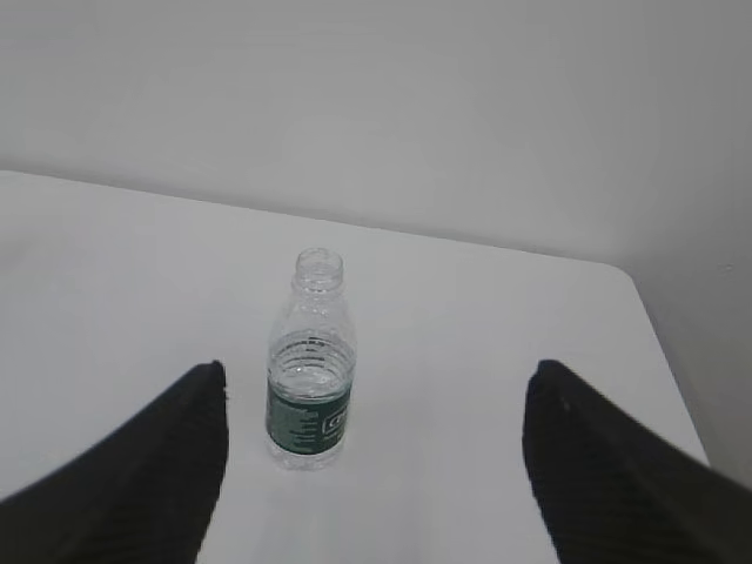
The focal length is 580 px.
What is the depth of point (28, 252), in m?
0.567
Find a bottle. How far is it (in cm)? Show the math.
Location: (311, 341)
Edges: (268, 355), (355, 362)
Size in the image = sqrt((355 - 268)^2 + (362 - 355)^2) = 87 px
True size: about 5.8 cm
Depth = focal length * true size / size in the image = 580 * 5.8 / 87 = 38.7 cm
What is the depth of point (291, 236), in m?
0.649
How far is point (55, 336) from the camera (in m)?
0.491
